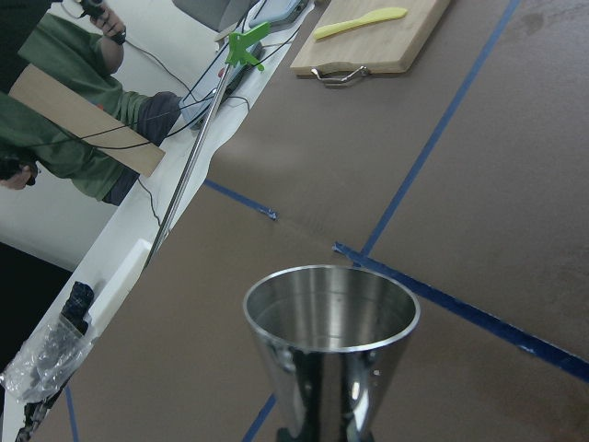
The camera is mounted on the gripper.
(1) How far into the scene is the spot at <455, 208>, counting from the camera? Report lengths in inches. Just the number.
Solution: 13.6
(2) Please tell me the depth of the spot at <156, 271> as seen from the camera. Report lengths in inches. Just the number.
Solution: 26.2
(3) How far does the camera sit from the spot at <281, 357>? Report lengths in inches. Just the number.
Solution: 5.5
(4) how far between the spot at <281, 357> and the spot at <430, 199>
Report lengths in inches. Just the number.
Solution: 10.4
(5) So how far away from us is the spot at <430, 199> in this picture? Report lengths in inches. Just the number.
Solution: 14.4
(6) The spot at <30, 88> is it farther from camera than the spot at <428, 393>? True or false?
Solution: True
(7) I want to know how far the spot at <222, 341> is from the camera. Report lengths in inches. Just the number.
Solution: 18.5
